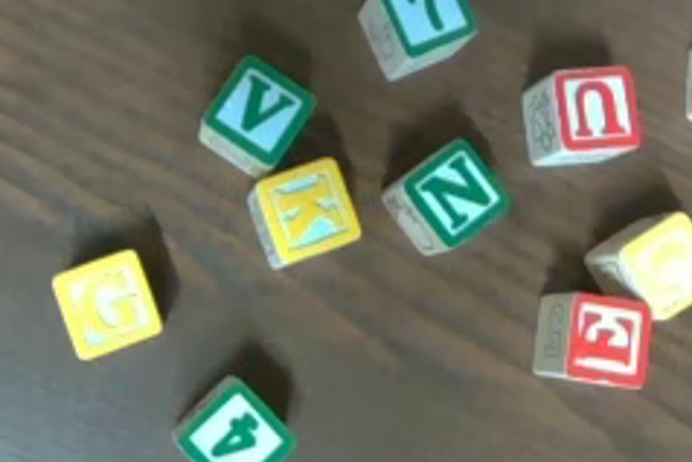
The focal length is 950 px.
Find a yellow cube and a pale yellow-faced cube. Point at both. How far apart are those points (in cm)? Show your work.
Yellow cube: pixel (106, 297), depth: about 31.9 cm
Pale yellow-faced cube: pixel (655, 262), depth: about 33.5 cm
Offset in the image plane: about 19.3 cm
Depth offset = 33.5 - 31.9 = 1.6 cm
Distance = sqrt(offset in the image plane^2 + depth offset^2) = sqrt(19.3^2 + 1.6^2) = 19.4 cm
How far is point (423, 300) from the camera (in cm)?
35.7
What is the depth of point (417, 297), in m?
0.36
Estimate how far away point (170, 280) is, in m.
0.35
